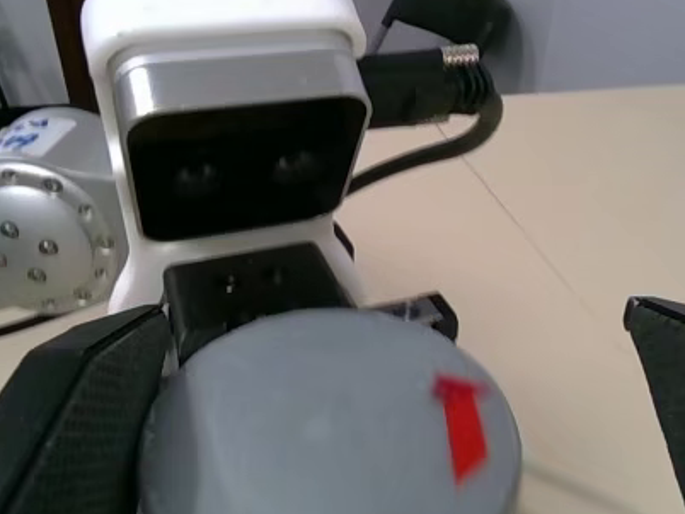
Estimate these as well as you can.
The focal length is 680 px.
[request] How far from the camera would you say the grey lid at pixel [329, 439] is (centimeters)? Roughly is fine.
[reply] 8 centimetres
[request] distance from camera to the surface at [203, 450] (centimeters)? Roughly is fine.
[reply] 8 centimetres
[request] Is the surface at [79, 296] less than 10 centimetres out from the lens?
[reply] no
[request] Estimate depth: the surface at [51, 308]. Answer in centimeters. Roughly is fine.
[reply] 23 centimetres
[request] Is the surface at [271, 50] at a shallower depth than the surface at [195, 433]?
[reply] no
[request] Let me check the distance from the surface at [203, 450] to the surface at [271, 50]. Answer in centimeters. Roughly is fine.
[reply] 7 centimetres
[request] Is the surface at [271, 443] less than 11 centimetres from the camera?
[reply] yes
